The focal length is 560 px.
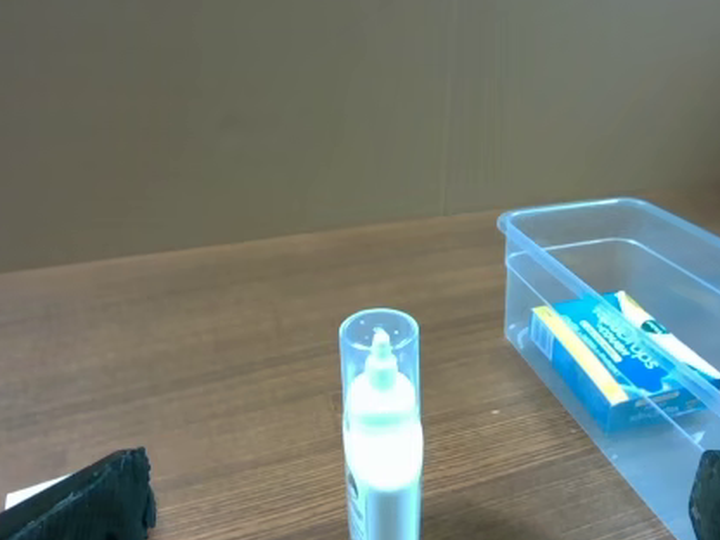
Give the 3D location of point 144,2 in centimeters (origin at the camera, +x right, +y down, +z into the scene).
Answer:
(-18.1, -22.8, 50.4)

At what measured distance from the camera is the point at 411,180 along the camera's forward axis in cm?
63.8

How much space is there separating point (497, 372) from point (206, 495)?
206mm

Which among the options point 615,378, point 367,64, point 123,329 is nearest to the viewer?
point 615,378

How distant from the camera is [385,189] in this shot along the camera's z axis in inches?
24.99

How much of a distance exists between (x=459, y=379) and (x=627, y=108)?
46.5 centimetres

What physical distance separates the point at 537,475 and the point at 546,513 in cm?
2.6

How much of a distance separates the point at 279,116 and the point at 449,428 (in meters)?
0.36

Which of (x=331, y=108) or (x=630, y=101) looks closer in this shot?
(x=331, y=108)

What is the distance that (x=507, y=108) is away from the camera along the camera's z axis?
2.050ft

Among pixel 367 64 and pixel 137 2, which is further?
pixel 367 64

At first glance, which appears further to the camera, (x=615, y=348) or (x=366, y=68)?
(x=366, y=68)

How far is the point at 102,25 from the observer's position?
0.51 m

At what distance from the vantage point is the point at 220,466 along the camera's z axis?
0.34 metres

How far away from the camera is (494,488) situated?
0.31m

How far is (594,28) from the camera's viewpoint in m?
0.61

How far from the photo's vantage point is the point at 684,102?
26.71 inches

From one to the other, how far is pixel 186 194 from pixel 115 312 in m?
0.14

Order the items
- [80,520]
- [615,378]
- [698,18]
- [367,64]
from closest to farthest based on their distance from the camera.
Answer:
1. [80,520]
2. [615,378]
3. [367,64]
4. [698,18]

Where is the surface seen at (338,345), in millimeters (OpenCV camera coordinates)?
(-15, 58, 440)

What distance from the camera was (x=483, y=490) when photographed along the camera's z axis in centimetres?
30.8

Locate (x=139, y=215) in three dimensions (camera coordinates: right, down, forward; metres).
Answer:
(-0.216, -0.054, 0.585)

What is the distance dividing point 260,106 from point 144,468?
1.667 feet
